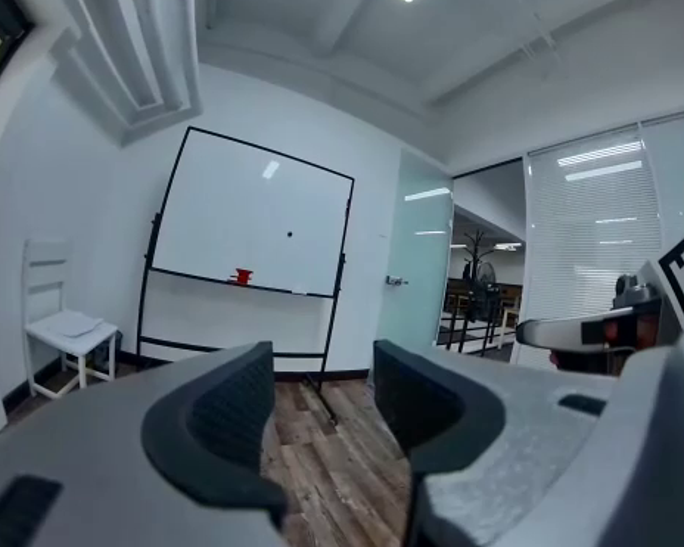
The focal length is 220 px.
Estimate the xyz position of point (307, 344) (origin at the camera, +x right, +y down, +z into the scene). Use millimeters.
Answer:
(-285, 602, 1866)

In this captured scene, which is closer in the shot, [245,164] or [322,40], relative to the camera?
[245,164]

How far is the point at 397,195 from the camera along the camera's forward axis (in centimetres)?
211.9

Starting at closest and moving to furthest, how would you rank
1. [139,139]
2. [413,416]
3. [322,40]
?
[413,416] → [139,139] → [322,40]

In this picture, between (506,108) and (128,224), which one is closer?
(128,224)

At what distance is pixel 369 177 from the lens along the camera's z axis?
6.460ft

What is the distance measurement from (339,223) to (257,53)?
1.930 metres

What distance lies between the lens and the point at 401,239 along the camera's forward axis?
2175mm

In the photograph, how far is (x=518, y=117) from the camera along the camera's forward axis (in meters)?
1.731

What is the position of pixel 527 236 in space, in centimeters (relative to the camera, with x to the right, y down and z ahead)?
(167.6, -27.2, 170.1)

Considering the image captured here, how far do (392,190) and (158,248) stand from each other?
2.014 metres

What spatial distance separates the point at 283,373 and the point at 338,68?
312.5cm

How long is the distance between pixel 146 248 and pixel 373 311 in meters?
1.928

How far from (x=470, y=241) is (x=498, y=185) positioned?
32.73 inches

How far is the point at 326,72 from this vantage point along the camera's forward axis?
1786mm

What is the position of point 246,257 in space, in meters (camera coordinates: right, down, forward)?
(-0.579, -0.089, 1.291)

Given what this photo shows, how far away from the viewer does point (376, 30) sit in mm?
1520

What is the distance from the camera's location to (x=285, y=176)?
133.4cm

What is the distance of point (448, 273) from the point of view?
267.8 centimetres

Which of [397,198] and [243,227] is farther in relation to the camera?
[397,198]

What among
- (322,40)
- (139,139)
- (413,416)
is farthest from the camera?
(322,40)

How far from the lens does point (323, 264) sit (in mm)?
1539

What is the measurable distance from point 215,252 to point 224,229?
151mm
